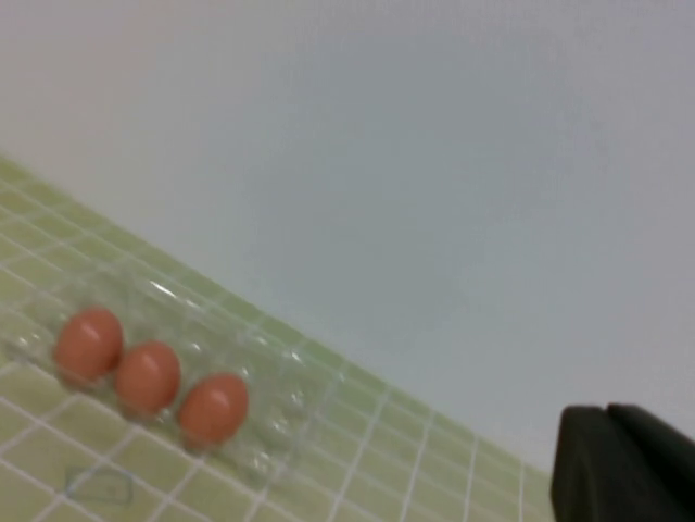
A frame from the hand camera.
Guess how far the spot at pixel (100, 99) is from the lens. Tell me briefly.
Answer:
Relative to the camera, the spot at pixel (100, 99) sits at a depth of 660 mm.
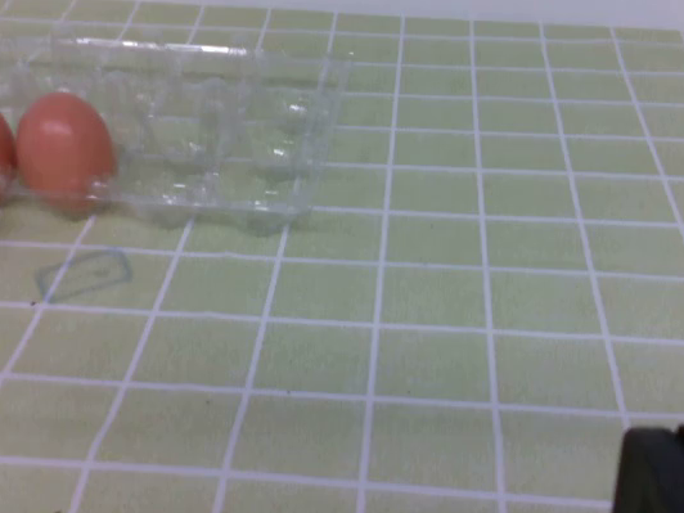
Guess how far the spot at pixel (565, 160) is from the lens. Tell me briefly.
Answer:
Relative to the camera, the spot at pixel (565, 160) sits at a depth of 429 mm.
